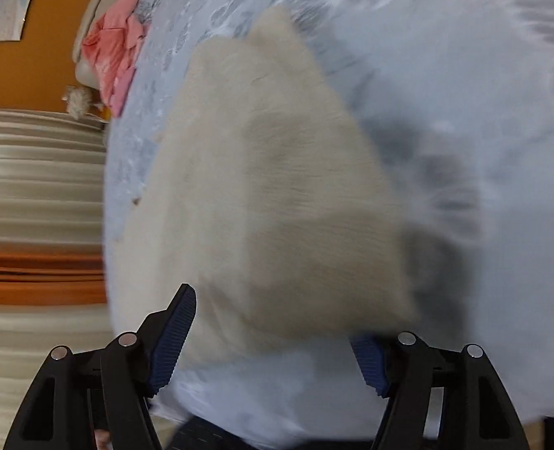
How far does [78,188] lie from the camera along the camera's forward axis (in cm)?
149.2

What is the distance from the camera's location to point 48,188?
4.257ft

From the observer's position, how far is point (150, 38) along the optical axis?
2.327 feet

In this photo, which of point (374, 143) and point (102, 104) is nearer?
point (374, 143)

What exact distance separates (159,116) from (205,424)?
43.6 cm

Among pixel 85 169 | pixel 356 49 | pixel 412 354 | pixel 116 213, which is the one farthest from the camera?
pixel 85 169

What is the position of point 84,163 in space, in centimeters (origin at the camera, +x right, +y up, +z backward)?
(-156.5, 50.9, -162.1)

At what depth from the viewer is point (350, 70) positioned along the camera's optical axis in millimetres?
121

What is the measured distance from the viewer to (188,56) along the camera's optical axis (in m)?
0.30

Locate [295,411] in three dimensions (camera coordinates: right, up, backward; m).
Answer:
(0.013, -0.118, -0.130)

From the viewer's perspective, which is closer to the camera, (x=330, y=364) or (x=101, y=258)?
(x=330, y=364)

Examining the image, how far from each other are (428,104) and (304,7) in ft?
0.45

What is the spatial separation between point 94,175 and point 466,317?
87.62 inches

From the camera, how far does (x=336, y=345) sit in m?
0.12

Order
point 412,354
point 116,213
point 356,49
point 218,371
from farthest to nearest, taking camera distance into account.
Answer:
point 116,213 → point 218,371 → point 356,49 → point 412,354

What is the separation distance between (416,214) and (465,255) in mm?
27

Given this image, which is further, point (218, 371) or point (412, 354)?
point (218, 371)

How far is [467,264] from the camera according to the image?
0.08 m

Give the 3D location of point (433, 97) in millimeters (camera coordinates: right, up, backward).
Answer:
(70, 56, -88)

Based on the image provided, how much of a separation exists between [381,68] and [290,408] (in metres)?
0.20

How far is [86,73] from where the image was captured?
1.26m

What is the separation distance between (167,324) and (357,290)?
0.07m

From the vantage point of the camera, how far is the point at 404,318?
0.08 metres
